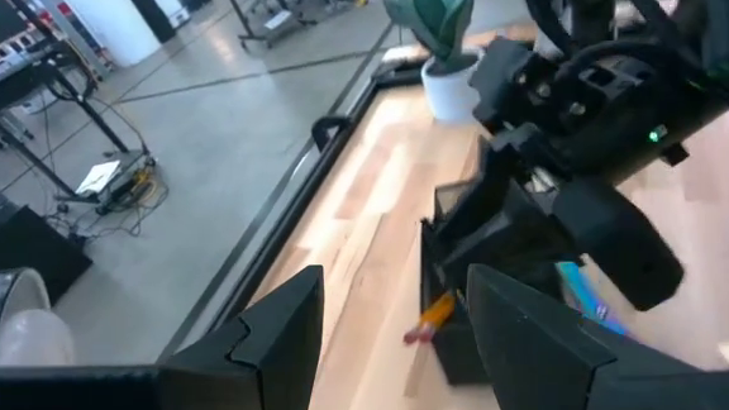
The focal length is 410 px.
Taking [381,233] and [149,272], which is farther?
[149,272]

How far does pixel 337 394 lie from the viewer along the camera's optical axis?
0.379 m

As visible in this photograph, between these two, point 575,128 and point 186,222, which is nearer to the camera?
point 575,128

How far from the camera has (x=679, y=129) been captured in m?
0.197

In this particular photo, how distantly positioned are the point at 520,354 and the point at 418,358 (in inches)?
12.50

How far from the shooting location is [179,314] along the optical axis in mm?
1885

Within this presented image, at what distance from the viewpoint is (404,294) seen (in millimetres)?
429

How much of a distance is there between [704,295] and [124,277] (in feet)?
8.329

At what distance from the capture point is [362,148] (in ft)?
2.142

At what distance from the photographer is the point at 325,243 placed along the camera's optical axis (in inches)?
20.95

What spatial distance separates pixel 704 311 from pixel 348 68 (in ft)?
9.697

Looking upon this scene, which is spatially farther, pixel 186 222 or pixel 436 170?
pixel 186 222

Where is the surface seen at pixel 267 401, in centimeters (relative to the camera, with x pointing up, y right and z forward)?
(-3.0, -1.5, 6.2)

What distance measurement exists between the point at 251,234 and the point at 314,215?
1.619 meters

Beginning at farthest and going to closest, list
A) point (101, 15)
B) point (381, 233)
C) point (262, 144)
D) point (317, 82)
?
point (101, 15), point (317, 82), point (262, 144), point (381, 233)

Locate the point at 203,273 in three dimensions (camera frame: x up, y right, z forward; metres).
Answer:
(-0.345, -0.808, 2.030)

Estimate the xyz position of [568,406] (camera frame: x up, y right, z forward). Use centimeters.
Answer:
(-3.1, 3.2, 6.3)

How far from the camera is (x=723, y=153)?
401 millimetres

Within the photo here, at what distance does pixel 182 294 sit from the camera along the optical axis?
6.491ft

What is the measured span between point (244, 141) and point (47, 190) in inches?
64.56

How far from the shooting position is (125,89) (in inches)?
182.84

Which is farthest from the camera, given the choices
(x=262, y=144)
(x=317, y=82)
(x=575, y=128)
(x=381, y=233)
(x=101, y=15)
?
(x=101, y=15)

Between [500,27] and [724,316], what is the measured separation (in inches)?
24.64
